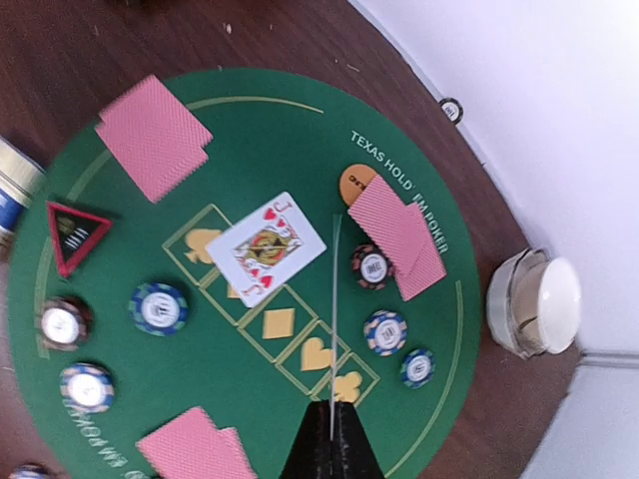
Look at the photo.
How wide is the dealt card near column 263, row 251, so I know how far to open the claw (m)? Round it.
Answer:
0.09 m
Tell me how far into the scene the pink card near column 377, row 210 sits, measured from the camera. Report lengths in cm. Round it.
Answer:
32 cm
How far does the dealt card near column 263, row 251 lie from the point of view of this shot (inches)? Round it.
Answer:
11 in
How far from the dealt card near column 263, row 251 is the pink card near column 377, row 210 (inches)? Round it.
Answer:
5 in
